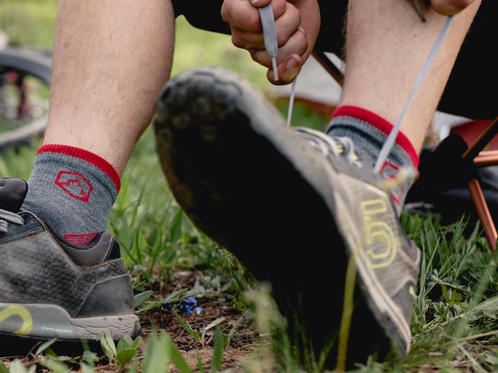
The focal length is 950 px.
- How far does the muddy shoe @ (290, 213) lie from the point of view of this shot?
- 67.2cm.
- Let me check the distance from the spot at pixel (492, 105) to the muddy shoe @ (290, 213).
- 45.6cm.
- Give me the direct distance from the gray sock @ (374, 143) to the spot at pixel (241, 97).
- 14.4cm.
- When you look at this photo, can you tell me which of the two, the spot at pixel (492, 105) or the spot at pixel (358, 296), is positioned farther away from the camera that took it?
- The spot at pixel (492, 105).
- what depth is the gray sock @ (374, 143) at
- 74.5cm.
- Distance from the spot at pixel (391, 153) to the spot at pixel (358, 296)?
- 12.9cm.
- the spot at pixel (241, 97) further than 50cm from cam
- Yes.
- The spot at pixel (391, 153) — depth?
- 75.0cm.
